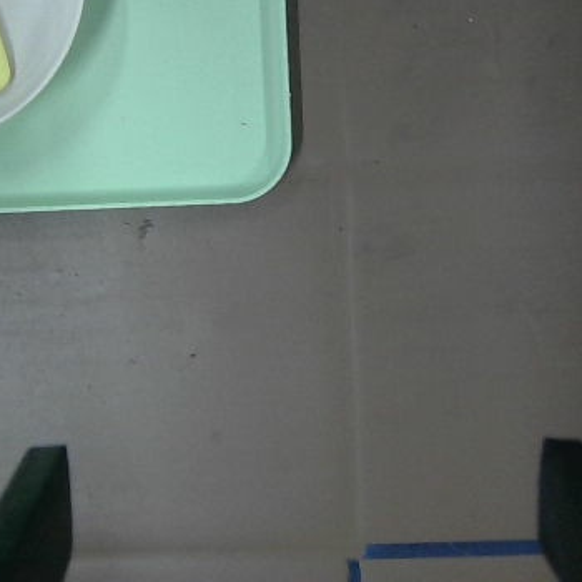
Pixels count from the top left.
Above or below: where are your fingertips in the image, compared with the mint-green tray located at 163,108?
In the image, the fingertips are below the mint-green tray located at 163,108.
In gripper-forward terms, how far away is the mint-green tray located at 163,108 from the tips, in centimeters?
About 29.6 centimeters.
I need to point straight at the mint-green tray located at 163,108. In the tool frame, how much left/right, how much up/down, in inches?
The in-plane displacement from the gripper axis to the mint-green tray located at 163,108 amounts to 2.4 inches to the left and 2.8 inches up.
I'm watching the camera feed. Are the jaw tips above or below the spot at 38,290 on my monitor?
In the picture, the jaw tips are below the spot at 38,290.
